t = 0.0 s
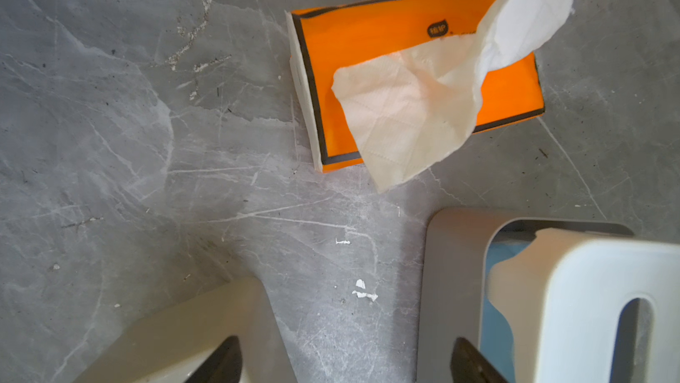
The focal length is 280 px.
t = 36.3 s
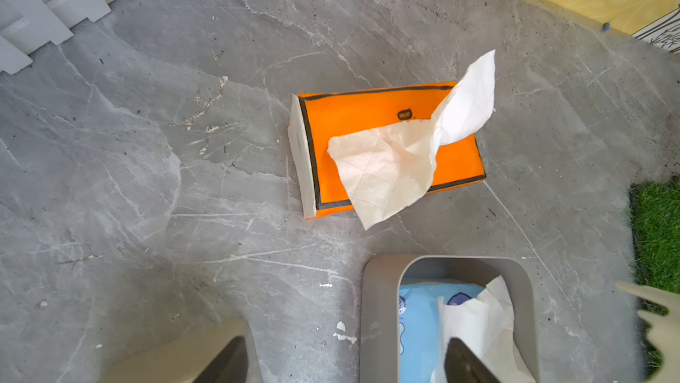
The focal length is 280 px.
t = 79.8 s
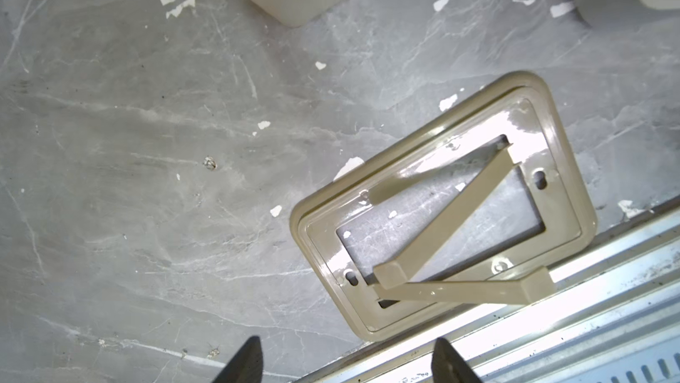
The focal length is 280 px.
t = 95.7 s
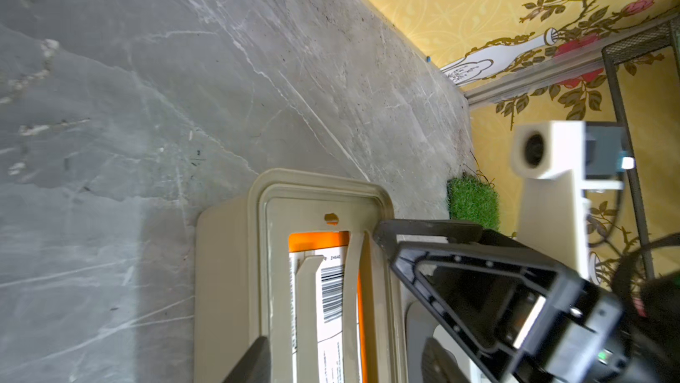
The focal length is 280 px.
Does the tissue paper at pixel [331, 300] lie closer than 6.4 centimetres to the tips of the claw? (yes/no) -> No
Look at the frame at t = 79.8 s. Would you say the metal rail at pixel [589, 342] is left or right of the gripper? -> right
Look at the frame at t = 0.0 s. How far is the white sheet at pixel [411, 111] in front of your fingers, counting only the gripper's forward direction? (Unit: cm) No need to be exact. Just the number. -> 8
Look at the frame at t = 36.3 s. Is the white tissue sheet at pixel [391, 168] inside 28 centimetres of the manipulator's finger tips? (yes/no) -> Yes
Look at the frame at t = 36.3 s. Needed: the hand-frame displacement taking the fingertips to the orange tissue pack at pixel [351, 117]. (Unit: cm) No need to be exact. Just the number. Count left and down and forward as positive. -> -1, -4, 15
